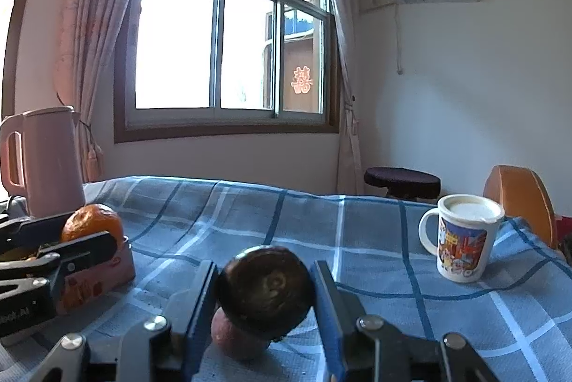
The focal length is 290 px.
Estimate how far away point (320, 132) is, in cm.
229.6
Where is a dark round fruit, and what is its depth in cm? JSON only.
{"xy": [265, 288], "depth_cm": 10.8}
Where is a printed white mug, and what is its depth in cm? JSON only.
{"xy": [469, 220], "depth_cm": 27.4}
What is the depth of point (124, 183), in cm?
58.1
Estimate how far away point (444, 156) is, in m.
2.073
